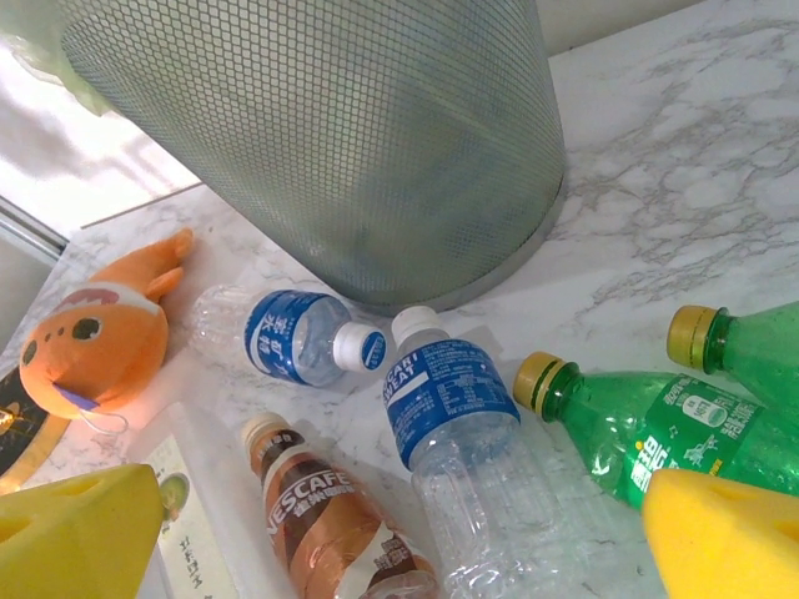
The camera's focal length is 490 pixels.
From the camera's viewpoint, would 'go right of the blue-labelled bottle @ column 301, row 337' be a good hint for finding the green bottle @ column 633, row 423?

yes

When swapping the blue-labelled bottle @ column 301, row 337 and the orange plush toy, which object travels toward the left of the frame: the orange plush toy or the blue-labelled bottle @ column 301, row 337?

the blue-labelled bottle

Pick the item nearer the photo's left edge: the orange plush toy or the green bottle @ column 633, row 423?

the orange plush toy

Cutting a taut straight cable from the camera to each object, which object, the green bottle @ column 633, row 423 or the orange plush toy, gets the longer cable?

the orange plush toy

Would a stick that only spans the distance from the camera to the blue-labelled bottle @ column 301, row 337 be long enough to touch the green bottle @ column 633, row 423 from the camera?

yes

